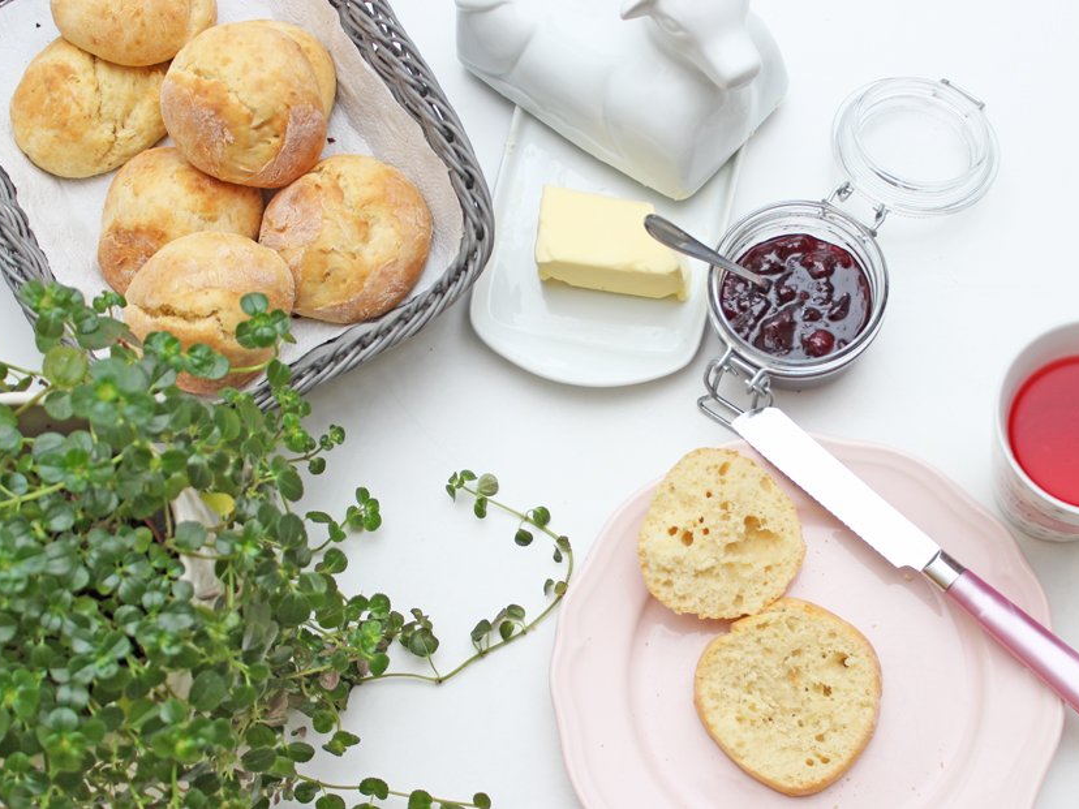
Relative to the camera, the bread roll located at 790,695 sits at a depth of 76 cm.
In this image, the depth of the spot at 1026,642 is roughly 75 cm.
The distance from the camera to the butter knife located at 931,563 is 76 cm.
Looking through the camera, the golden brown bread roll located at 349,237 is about 76 cm away.
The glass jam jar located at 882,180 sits 83 cm from the camera.
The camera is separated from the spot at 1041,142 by 84 cm.
